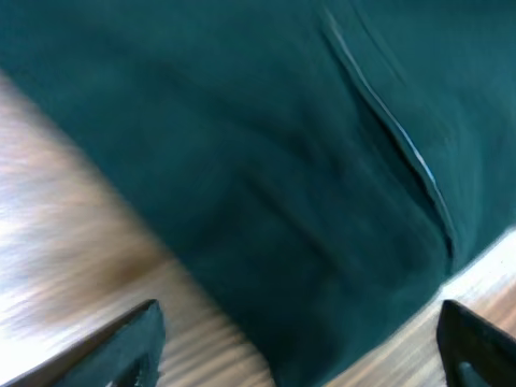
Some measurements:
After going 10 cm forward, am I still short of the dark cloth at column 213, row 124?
nope
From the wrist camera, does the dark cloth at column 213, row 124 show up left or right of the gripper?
left
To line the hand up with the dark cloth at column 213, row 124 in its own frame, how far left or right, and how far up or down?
3.3 cm to the left / 3.8 cm up
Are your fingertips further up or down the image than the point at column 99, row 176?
down
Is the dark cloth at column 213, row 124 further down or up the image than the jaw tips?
up
